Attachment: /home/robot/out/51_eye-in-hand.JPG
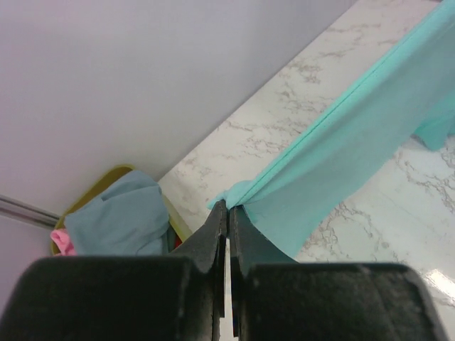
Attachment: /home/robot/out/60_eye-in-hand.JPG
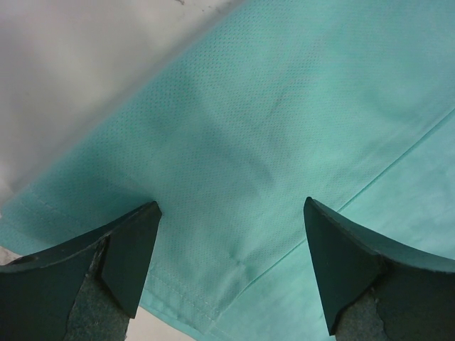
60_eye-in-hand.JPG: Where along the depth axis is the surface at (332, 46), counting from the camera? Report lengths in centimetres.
14.6 centimeters
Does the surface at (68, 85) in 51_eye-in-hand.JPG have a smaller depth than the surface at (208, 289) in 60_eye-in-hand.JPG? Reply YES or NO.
NO
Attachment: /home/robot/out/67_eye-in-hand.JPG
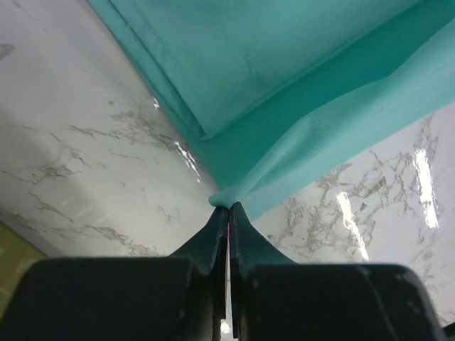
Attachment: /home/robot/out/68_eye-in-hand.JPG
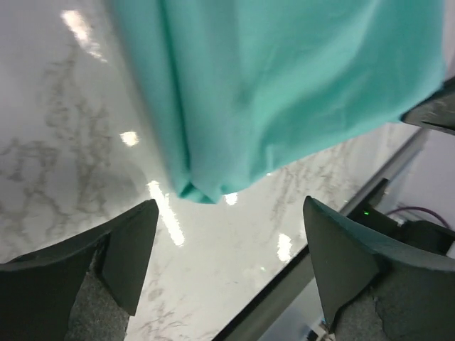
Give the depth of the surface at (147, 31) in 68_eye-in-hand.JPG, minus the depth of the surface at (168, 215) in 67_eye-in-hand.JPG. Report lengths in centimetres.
-12.0 centimeters
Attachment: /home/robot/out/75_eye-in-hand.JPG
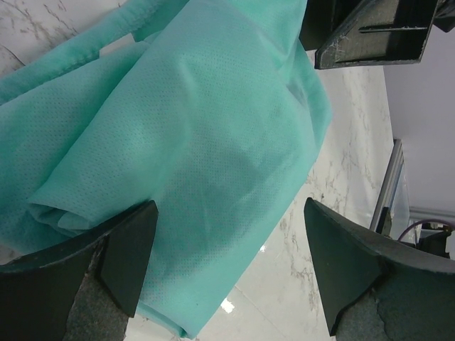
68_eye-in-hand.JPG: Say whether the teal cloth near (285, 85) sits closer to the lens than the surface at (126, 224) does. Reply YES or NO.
NO
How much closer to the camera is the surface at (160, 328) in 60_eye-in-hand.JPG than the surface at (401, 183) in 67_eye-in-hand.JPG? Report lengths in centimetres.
6.9 centimeters
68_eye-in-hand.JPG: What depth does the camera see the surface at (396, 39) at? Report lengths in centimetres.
18.5 centimeters
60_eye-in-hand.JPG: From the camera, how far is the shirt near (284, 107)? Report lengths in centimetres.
15.1 centimeters
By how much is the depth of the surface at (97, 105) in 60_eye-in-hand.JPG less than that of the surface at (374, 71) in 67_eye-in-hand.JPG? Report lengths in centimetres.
7.0 centimeters
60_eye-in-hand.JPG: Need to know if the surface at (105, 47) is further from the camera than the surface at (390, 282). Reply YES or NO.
YES
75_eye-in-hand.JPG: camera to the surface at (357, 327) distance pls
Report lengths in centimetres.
8.7 centimeters
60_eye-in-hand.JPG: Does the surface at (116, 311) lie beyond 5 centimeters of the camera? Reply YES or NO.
YES
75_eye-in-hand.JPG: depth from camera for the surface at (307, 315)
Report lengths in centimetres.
34.8 centimeters
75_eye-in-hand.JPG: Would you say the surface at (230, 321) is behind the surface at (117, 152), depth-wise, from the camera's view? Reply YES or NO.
YES
